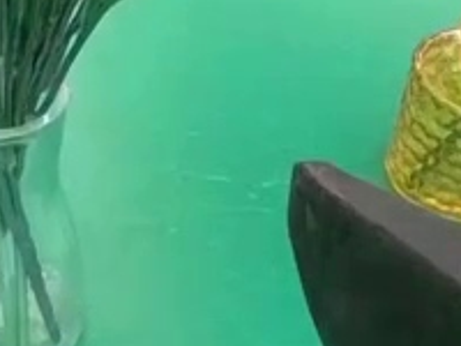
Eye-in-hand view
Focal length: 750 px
distant one of the spot at [171, 151], the spot at [388, 337]: spot at [171, 151]
measured depth of the spot at [150, 72] (centimeters): 46
dist the spot at [37, 61] to the spot at [337, 98] (centimeters): 29
the spot at [217, 28] distance from the spot at [150, 72] (centimeters): 6
distance from camera to the spot at [337, 98] (centimeters): 47
